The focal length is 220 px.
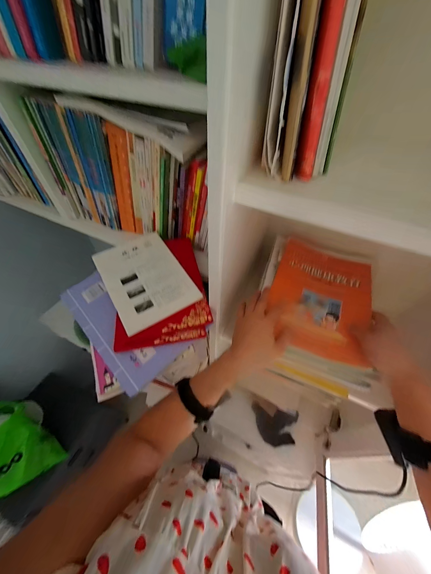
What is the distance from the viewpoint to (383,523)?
2.218ft

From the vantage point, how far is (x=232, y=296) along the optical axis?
1.991ft

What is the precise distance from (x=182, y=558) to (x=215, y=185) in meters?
0.342

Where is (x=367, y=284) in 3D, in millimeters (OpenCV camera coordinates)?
(310, -5, 443)

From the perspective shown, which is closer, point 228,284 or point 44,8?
point 44,8

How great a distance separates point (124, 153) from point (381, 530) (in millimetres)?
1215

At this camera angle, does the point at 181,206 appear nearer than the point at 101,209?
Yes

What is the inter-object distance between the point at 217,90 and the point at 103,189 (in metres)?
0.408

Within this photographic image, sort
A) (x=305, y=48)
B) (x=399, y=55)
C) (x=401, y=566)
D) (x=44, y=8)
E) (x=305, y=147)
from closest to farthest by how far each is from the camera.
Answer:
(x=305, y=48) → (x=305, y=147) → (x=44, y=8) → (x=399, y=55) → (x=401, y=566)

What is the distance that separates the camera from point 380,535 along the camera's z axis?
0.644 meters

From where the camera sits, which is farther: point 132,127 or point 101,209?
point 101,209

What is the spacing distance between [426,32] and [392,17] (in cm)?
6.3

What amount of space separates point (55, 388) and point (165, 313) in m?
1.219

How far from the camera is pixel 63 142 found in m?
0.441

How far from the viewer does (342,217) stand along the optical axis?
534 millimetres

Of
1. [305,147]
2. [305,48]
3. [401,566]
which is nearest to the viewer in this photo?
[305,48]

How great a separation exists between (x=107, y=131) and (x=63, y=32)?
0.408 feet

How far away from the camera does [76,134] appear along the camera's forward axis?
408 millimetres

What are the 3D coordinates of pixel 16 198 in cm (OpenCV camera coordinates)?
(-61.5, -27.6, 67.4)

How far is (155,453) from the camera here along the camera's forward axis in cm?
33.0

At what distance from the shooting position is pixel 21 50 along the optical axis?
1.136 feet

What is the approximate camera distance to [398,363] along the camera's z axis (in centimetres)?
30.0

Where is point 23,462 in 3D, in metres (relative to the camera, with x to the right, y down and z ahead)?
(-0.742, 0.679, 0.842)
